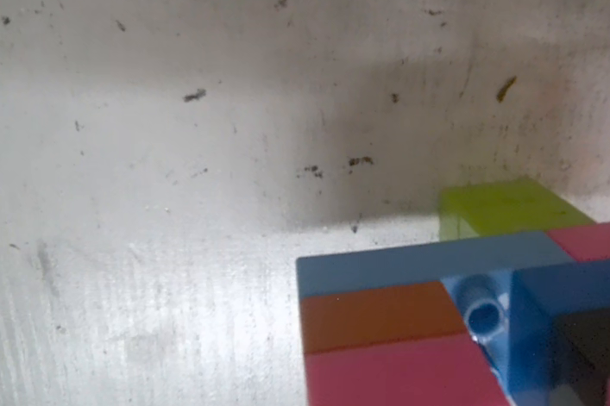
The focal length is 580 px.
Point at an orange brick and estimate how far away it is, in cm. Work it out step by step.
Pixel: (401, 311)
Endpoints: (301, 327), (455, 306)
Span in the image = √((455 - 301)² + (327 - 306)²) = 155 px
Actual span ≈ 3.1 cm
Distance = focal length × actual span / span in the image = 580 × 3.1 / 155 = 11.6 cm
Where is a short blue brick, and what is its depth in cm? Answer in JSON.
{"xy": [557, 290], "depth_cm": 11.7}
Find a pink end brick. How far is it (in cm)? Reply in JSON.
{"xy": [407, 405], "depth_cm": 9.1}
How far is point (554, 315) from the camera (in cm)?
10.9
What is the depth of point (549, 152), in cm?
18.4
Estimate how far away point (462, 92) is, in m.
0.173
